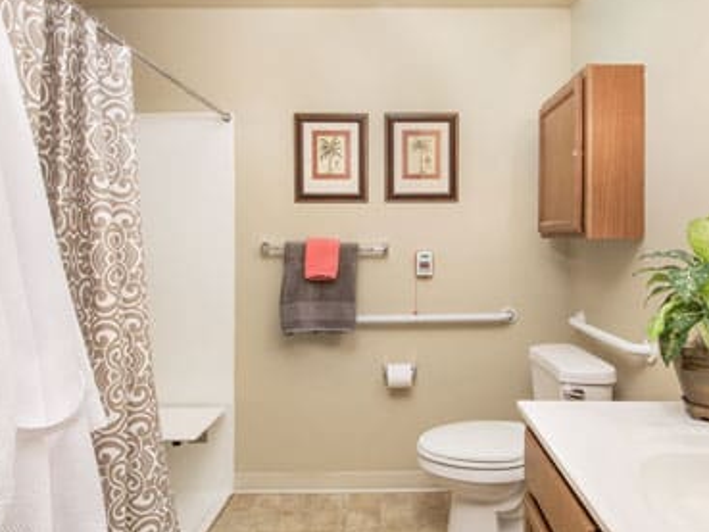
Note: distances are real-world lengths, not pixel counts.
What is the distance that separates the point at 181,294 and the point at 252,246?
1.33ft

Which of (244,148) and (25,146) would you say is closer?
(25,146)

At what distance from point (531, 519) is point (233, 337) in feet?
5.73

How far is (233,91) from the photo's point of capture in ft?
8.44

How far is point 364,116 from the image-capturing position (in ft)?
8.16

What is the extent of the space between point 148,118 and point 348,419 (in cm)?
174

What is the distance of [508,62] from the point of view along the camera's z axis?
95.8 inches

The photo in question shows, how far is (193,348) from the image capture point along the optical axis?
256 cm

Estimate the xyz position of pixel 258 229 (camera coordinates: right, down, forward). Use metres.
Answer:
(-0.45, -0.18, 2.56)

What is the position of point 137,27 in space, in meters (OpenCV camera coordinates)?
(-1.04, -1.16, 2.63)

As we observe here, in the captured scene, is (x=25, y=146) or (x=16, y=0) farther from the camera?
(x=16, y=0)

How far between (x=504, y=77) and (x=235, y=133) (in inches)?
52.8

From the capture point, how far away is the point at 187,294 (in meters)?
2.55

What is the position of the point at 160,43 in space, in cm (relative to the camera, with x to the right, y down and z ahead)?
(-93, -108, 262)

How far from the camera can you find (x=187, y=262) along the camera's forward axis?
2544 millimetres

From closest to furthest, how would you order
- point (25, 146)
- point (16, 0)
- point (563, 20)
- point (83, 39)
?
point (25, 146), point (16, 0), point (83, 39), point (563, 20)

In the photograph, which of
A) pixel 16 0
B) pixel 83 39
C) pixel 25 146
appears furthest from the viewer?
pixel 83 39

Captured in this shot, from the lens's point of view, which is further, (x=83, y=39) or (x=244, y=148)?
(x=244, y=148)

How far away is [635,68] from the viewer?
165cm

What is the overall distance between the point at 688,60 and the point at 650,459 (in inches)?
46.5

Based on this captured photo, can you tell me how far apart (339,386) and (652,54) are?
1915 millimetres

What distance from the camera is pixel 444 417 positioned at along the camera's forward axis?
247 centimetres

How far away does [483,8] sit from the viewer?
2.43 meters
